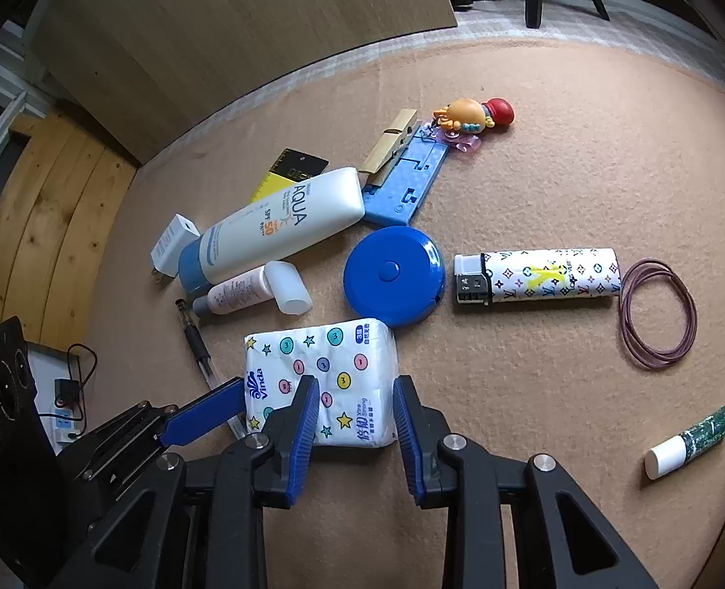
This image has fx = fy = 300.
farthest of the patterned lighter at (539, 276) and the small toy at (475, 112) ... small toy
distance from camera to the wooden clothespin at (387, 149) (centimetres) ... 15.8
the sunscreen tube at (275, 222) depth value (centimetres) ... 16.1
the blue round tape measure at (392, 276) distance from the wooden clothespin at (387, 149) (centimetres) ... 7.7
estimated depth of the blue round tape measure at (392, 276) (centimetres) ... 13.9
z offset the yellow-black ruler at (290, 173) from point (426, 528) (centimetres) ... 10.0
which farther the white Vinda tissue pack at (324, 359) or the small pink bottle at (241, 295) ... small pink bottle
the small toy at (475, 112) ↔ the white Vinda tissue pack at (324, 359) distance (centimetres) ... 16.0
